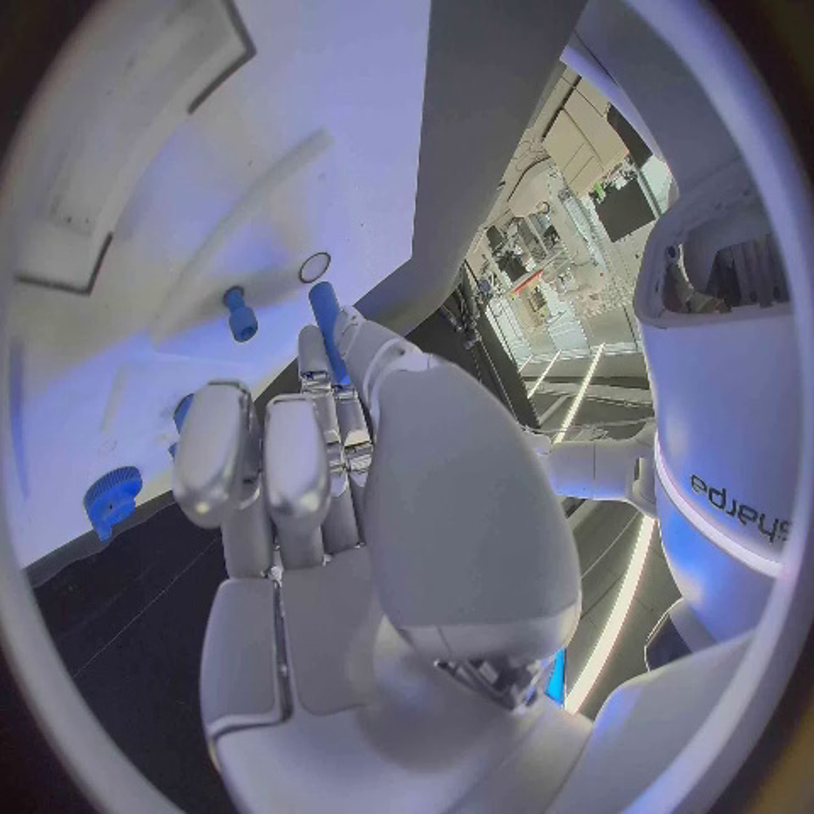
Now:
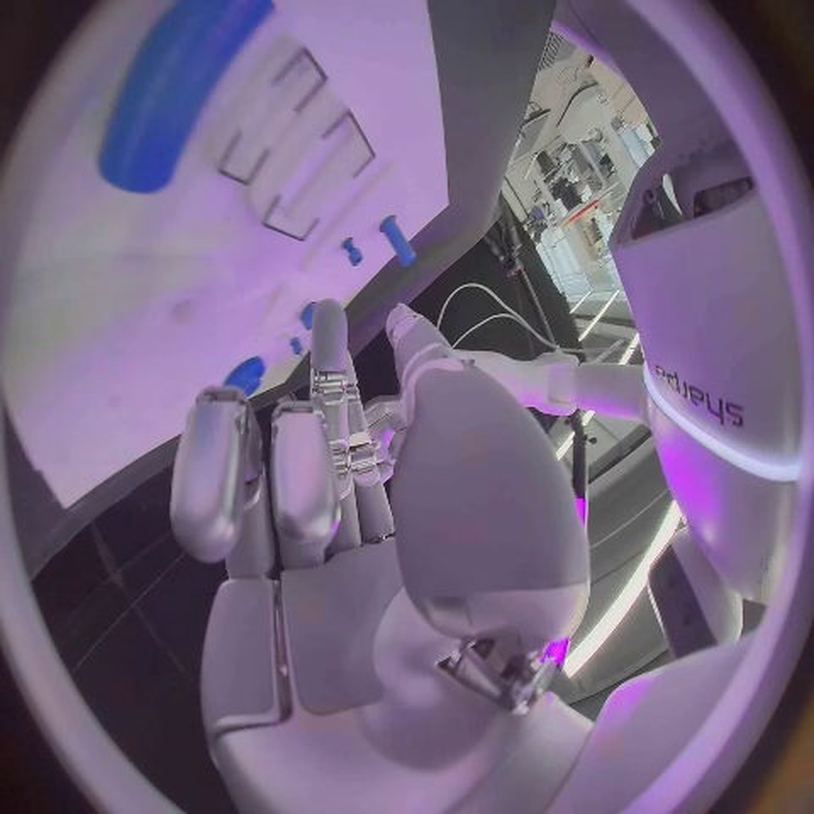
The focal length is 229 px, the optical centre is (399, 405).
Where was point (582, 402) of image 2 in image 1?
[562, 486]
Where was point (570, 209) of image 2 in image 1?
[515, 279]
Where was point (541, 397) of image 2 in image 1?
hidden
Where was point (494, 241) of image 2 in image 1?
[451, 312]
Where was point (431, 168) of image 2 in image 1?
[394, 181]
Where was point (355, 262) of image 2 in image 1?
[243, 333]
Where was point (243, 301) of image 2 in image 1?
[54, 403]
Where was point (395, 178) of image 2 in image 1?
[327, 177]
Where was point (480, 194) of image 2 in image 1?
[448, 250]
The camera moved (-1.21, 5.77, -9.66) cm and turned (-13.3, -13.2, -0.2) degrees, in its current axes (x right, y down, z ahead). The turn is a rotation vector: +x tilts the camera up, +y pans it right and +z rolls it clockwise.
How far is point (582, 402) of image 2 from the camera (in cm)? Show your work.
In image 1: (562, 486)
Lens distortion: too large to triangulate
Estimated depth ~ 39.9 cm
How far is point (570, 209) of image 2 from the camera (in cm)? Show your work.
In image 1: (515, 279)
Lens distortion: too large to triangulate
Estimated depth ~ 201.7 cm
